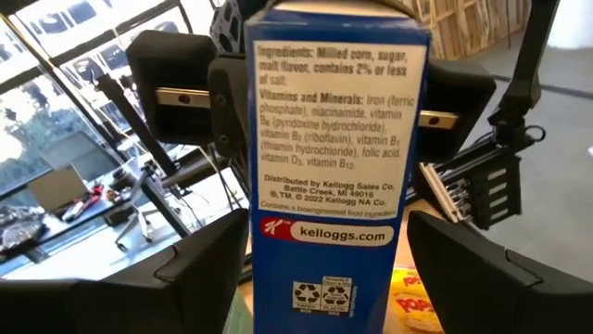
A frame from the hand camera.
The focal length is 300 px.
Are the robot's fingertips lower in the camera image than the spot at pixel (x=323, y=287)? No.
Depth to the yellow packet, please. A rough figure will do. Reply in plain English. I'd say 17 inches.
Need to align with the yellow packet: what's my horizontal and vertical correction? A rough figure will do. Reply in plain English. About 6 inches to the right and 11 inches down.
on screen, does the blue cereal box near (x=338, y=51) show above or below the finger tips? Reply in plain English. In the frame, the blue cereal box near (x=338, y=51) is above the finger tips.
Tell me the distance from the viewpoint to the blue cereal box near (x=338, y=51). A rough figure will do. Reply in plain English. Roughly 3 inches from the viewpoint.
